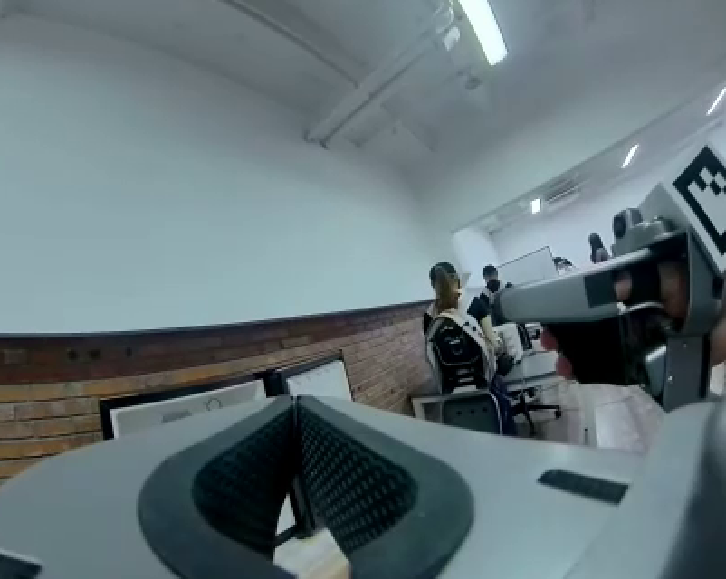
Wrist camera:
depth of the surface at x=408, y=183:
330.9 cm
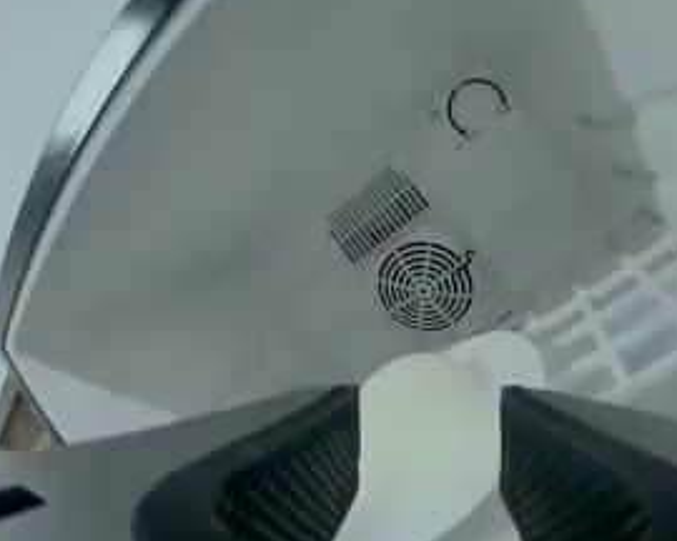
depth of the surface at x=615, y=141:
16.6 cm
